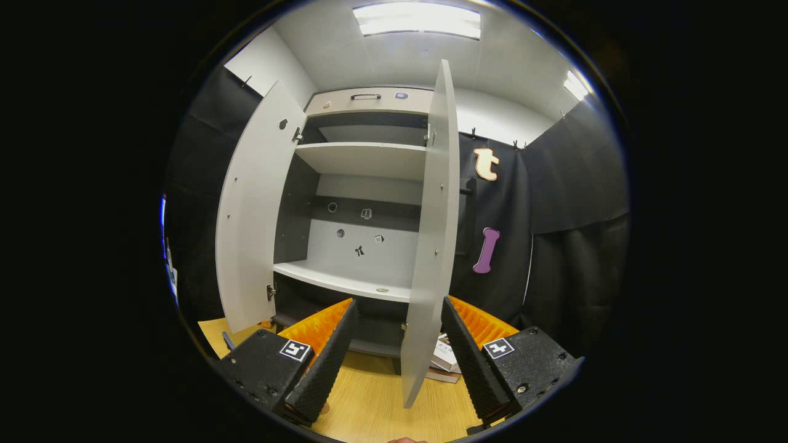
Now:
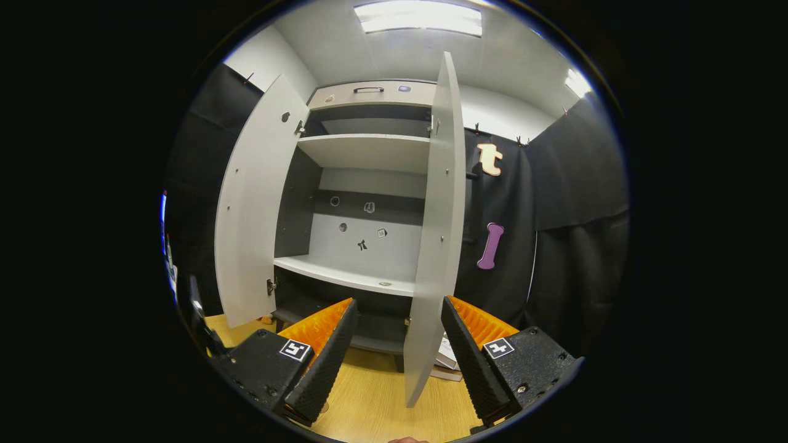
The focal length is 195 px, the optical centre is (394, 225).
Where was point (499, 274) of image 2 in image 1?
[495, 278]
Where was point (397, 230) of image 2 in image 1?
[393, 236]
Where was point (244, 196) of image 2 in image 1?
[244, 204]
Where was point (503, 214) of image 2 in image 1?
[499, 218]
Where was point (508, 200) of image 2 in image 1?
[504, 204]
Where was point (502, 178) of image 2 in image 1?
[498, 183]
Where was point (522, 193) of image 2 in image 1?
[518, 198]
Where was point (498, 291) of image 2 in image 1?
[494, 295]
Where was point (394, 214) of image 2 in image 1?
[390, 220]
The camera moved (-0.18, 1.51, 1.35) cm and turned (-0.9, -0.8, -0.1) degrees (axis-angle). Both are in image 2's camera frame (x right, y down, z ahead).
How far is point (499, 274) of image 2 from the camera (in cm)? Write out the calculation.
Same point in image 1: (495, 278)
Lens distortion: too large to triangulate
Depth ≈ 99.3 cm
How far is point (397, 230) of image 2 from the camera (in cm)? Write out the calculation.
Same point in image 1: (393, 236)
Lens distortion: small
With the camera's turn undone = (393, 236) rotated by (0.9, 0.8, 0.1) degrees = (396, 233)
Disparity in y = 233 - 230 = 3 px, too small to triangulate
Depth ≈ 79.5 cm
